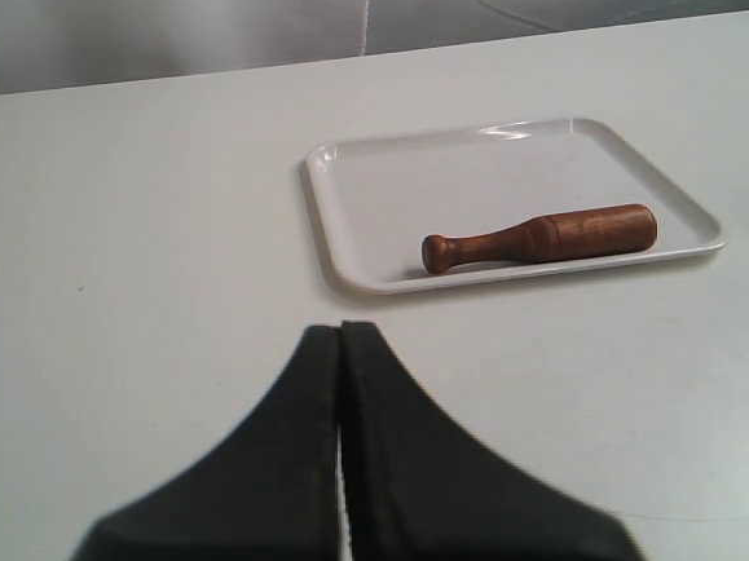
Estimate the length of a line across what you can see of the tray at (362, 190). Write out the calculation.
Real size ≈ 25.1 cm
Edge pixels: (321, 222), (675, 183)
Apparent size = √((675 − 321)² + (222 − 183)²) = 356 px
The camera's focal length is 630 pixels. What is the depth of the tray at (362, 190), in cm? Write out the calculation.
Distance = focal length × real size ÷ apparent size = 630 × 25.1 ÷ 356 = 44.4 cm
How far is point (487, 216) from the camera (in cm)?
43.6
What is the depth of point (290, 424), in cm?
8.0
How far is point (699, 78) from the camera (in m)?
0.582
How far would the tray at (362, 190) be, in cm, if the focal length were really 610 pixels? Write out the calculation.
Distance = focal length × real size ÷ apparent size = 610 × 25.1 ÷ 356 = 43.0 cm
